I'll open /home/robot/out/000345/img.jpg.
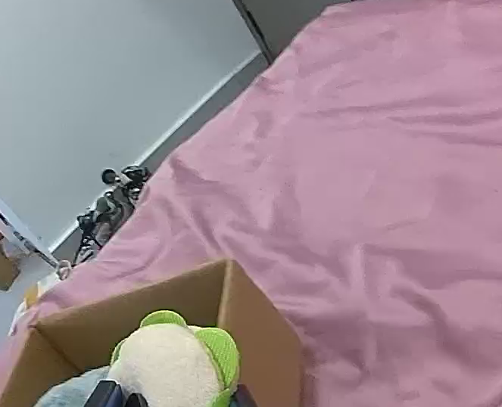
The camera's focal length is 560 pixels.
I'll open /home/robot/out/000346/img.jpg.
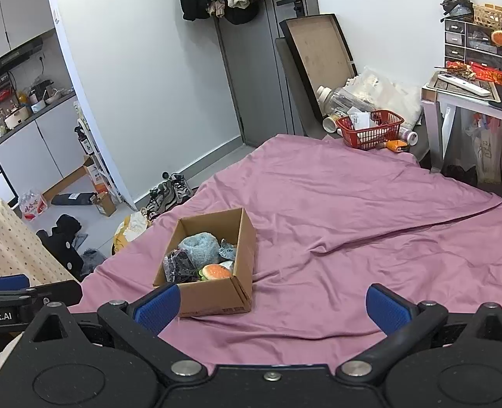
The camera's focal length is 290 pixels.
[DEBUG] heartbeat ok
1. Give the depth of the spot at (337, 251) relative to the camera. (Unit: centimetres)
53.6
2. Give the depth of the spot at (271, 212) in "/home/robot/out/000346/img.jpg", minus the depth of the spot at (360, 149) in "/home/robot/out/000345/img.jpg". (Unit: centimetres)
23.6
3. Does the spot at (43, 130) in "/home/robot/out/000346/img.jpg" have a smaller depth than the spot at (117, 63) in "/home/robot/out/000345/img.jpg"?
nope
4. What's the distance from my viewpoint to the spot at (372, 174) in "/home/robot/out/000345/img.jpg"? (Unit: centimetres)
42.7
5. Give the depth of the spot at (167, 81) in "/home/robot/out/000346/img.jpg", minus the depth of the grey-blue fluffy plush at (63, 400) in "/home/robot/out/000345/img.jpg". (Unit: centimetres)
125.5
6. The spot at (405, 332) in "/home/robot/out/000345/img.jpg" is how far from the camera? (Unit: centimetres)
30.0
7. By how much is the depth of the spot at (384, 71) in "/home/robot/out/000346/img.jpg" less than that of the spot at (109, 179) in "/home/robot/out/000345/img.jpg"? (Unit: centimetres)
43.1
